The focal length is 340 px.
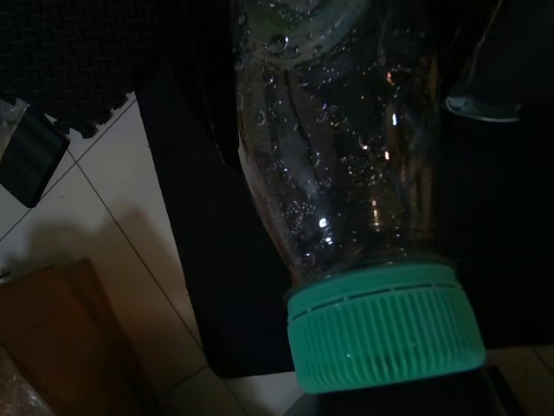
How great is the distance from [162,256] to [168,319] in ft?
0.51

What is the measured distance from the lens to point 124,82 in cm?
76.5

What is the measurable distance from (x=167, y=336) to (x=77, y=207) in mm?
400

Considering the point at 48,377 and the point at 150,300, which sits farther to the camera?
the point at 150,300

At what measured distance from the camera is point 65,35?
26.07 inches

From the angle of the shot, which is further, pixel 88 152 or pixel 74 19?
pixel 88 152

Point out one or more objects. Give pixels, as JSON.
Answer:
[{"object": "green cap", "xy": [384, 334]}, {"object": "clear bottle", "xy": [338, 156]}]

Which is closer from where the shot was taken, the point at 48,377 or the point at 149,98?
the point at 48,377

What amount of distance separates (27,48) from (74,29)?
9.8 centimetres

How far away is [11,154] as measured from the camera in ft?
2.88

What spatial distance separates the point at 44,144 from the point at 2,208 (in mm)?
245

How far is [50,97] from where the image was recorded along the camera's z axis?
0.74m

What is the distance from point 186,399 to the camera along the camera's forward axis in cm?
84.1

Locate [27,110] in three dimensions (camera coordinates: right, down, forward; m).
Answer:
(-0.624, -0.255, 0.843)

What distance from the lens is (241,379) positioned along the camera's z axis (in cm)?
79.6

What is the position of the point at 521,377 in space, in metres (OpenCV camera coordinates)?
(0.437, 0.295, 0.612)

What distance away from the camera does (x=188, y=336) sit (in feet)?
2.70

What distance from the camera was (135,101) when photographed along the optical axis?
0.80m
